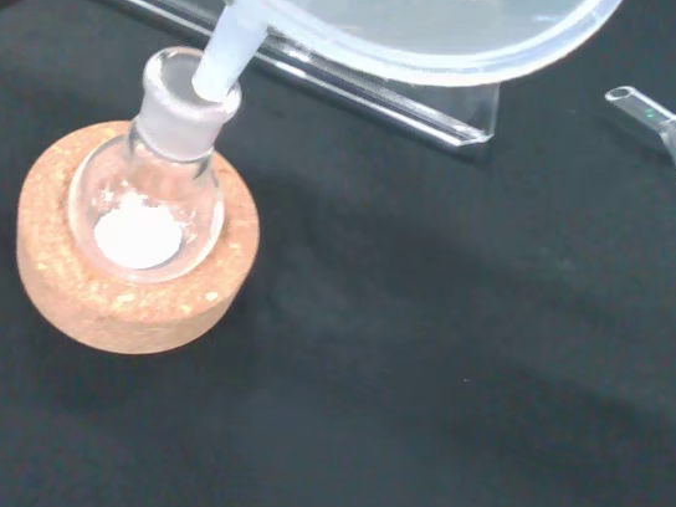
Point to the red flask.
Not in frame.
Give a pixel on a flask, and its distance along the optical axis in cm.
(143, 235), 24 centimeters
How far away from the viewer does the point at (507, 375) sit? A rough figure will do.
Approx. 32 centimeters.
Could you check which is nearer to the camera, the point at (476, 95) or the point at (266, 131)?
The point at (266, 131).
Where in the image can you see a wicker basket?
Not visible.
